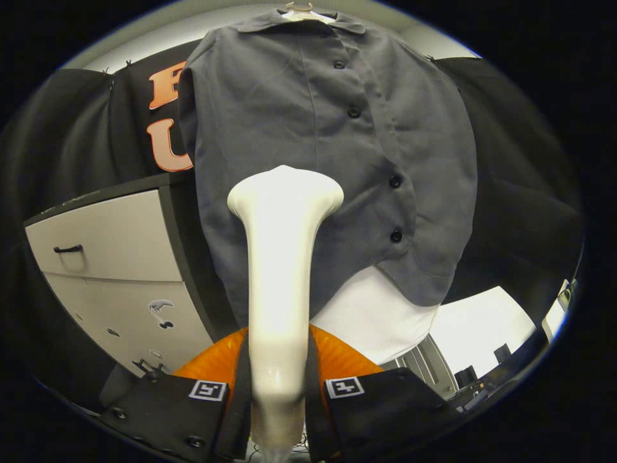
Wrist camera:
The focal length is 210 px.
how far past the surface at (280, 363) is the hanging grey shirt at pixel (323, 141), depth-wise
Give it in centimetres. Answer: 14.4 centimetres
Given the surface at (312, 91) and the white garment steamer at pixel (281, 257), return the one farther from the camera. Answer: The surface at (312, 91)
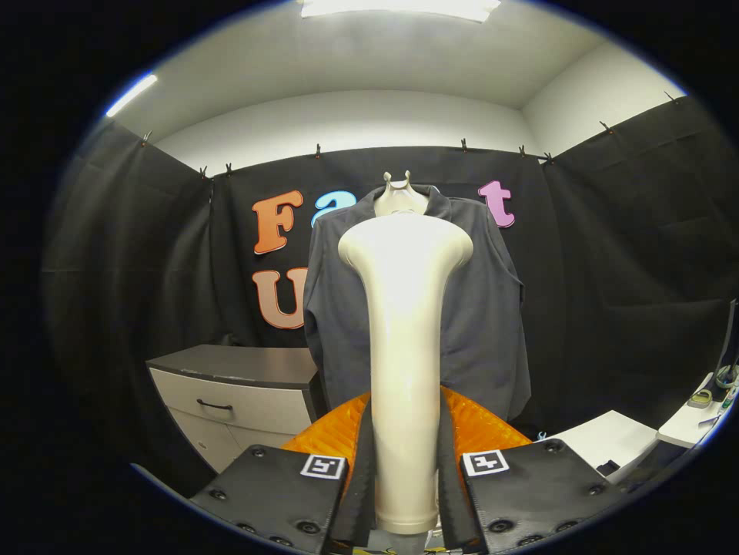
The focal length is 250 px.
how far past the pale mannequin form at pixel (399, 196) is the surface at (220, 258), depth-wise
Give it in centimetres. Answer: 63.8 centimetres
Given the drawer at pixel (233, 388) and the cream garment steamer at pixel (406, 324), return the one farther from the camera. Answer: The drawer
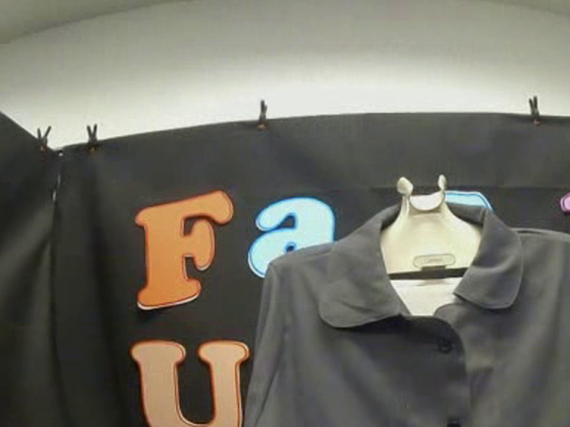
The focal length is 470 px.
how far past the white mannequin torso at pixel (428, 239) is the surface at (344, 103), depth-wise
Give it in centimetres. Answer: 106.8 centimetres
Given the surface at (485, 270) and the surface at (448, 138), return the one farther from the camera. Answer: The surface at (448, 138)
